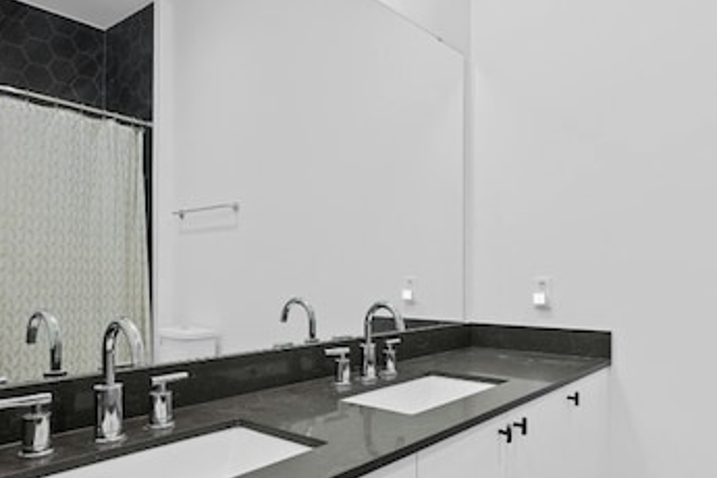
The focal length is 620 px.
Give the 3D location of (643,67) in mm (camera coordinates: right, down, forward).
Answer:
(954, -569, 2012)

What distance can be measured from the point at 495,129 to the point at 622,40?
1.78 feet

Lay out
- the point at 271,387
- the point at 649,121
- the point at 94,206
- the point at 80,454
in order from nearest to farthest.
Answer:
the point at 80,454 → the point at 94,206 → the point at 271,387 → the point at 649,121

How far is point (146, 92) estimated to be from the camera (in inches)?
57.2

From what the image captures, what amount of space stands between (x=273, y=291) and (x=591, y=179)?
1163 millimetres

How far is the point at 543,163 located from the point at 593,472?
1093 millimetres

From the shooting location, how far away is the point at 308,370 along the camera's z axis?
1.79m

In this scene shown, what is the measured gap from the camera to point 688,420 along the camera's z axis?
1.86 metres

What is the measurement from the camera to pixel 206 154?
5.18ft

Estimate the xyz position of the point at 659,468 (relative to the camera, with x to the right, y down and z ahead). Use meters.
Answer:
(1.00, 0.76, 1.92)

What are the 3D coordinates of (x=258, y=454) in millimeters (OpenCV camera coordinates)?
(-204, 450, 1280)

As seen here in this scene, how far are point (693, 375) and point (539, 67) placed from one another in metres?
1.21

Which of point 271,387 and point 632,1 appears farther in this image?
point 632,1

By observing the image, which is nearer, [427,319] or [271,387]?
[271,387]

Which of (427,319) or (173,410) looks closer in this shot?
(173,410)

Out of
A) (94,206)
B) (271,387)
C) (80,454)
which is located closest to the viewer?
(80,454)

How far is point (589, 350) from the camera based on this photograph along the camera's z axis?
2088 millimetres

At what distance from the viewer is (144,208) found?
1444 millimetres

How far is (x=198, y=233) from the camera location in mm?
1547

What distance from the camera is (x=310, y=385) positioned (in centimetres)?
174

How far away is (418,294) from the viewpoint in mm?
2269

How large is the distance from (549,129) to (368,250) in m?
0.80

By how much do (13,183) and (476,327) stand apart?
1.70 m
